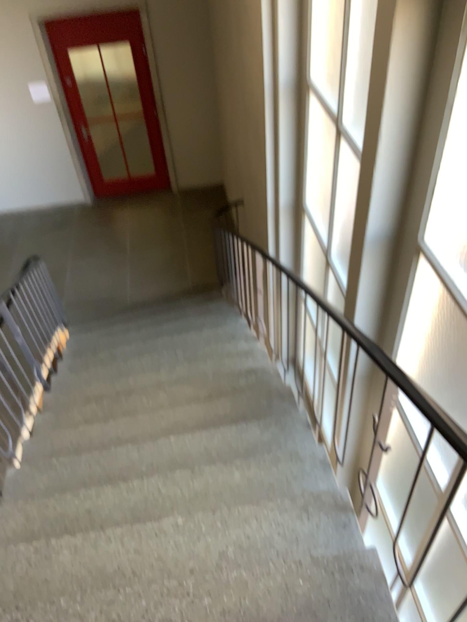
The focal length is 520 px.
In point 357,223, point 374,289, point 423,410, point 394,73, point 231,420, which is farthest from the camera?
point 231,420

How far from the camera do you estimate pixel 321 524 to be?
2.07 metres

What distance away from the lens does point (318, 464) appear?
250cm

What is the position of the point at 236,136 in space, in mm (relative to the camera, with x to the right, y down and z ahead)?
(33, -1563, 4832)

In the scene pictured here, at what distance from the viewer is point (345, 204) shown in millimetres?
2490

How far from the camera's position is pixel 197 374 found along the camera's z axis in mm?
3699

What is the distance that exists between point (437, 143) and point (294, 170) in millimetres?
1923

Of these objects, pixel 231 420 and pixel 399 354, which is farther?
pixel 231 420

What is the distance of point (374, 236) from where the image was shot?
7.03 feet

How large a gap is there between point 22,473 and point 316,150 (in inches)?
103

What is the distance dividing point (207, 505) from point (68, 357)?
8.28ft

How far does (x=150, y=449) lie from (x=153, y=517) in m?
0.59

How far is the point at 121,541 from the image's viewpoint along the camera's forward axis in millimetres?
2104

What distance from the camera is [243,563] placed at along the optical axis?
6.27 ft

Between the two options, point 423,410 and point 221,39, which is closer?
point 423,410

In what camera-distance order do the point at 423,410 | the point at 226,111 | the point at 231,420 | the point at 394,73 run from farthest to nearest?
the point at 226,111
the point at 231,420
the point at 394,73
the point at 423,410

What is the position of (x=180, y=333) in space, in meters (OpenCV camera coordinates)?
(-0.47, 0.25, 4.62)

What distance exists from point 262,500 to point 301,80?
2.47m

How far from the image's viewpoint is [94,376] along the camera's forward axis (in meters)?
3.90

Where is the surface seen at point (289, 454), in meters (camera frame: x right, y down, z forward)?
(0.28, 0.75, 2.59)

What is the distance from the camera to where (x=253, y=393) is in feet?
10.7

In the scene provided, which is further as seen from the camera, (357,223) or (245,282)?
(245,282)

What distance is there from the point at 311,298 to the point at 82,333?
315cm
